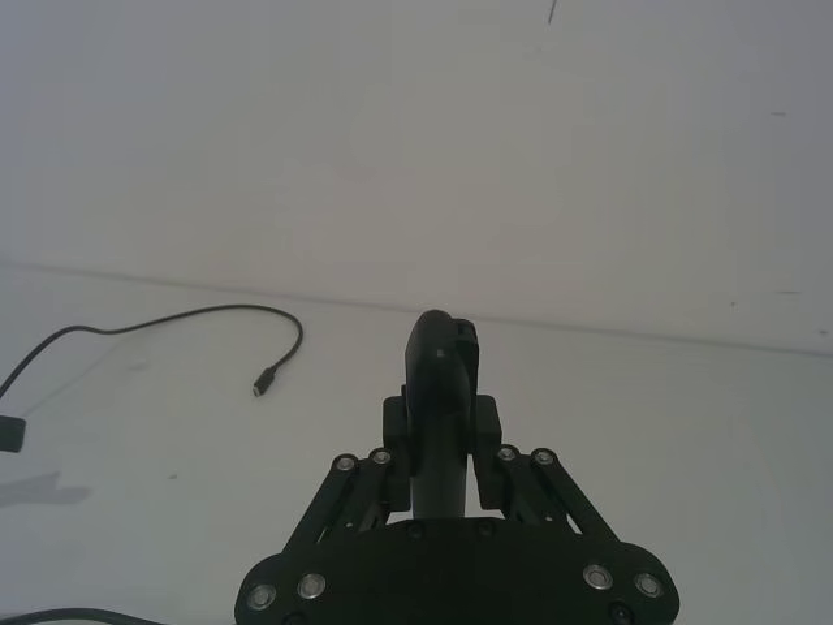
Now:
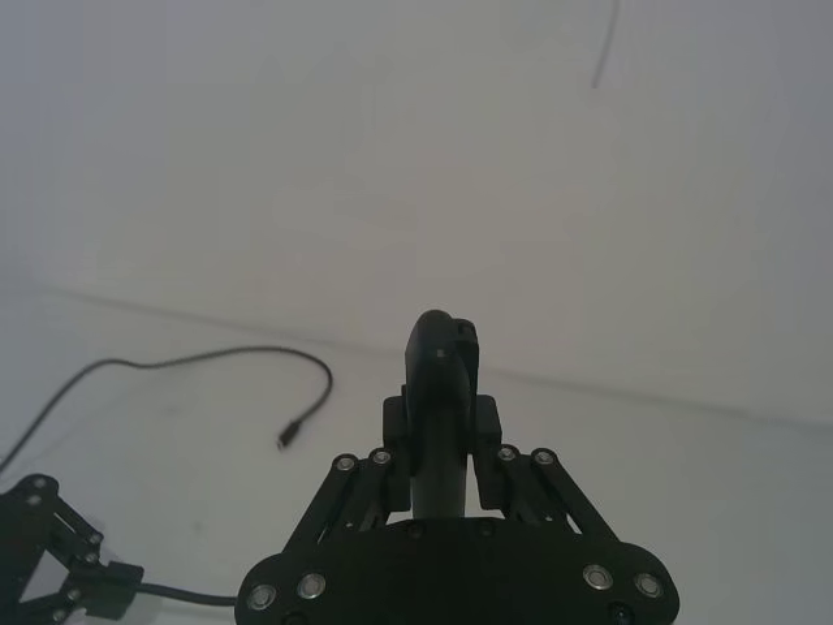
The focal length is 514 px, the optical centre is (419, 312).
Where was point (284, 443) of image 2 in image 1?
[259, 391]
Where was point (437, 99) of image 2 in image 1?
[389, 33]
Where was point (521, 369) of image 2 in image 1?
[492, 308]
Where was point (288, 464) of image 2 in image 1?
[263, 411]
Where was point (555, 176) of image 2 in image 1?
[513, 106]
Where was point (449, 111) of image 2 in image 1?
[402, 44]
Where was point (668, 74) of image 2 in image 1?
out of view
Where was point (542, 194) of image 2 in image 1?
[501, 126]
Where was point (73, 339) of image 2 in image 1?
[33, 310]
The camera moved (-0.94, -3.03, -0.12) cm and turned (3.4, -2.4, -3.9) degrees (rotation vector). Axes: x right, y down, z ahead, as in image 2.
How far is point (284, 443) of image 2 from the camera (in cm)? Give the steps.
Same point in image 1: (259, 391)
Lens distortion: small
Corrected for the turn = (259, 391) rotated by (-3.4, 2.4, 3.9) degrees = (275, 411)
Parallax in y = 411 − 443 = -32 px
Pixels from centre = 411 − 312 = 99 px
Depth = (focal length × move down − pixels from centre × move ahead) / parallax = (514 × (-3.03) − 99 × (-0.12)) / (-32) = (-1557.42 − (-11.88)) / (-32) = -1545.54 / (-32) = 48.3 cm
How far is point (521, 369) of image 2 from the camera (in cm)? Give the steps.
Same point in image 1: (492, 308)
Lens distortion: small
Corrected for the turn = (492, 308) rotated by (-3.4, 2.4, 3.9) degrees = (513, 344)
Parallax in y = 344 − 369 = -25 px
Pixels from centre = 344 − 312 = 32 px
Depth = (focal length × move down − pixels from centre × move ahead) / parallax = (514 × (-3.03) − 32 × (-0.12)) / (-25) = (-1557.42 − (-3.84)) / (-25) = -1553.58 / (-25) = 62.1 cm
